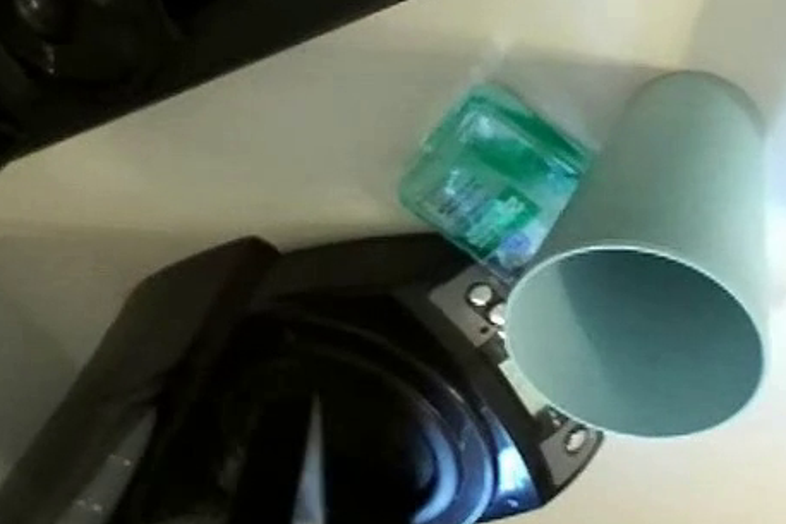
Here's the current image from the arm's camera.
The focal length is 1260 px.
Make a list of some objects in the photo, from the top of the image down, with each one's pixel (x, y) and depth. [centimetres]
1. green plastic packet: [495, 174], 50.1 cm
2. light green cup: [640, 311], 48.4 cm

